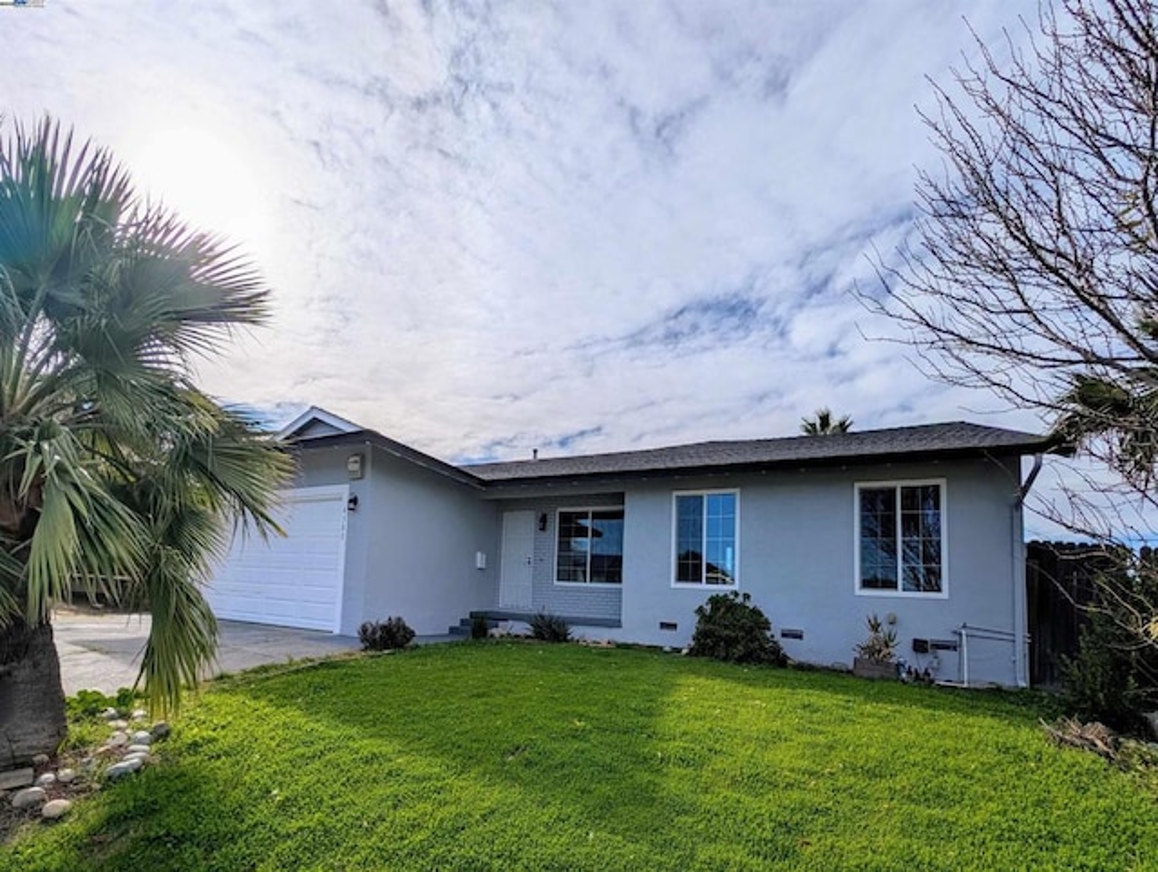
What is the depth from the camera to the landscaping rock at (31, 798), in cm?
429.3
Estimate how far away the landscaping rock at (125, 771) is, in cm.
465.4
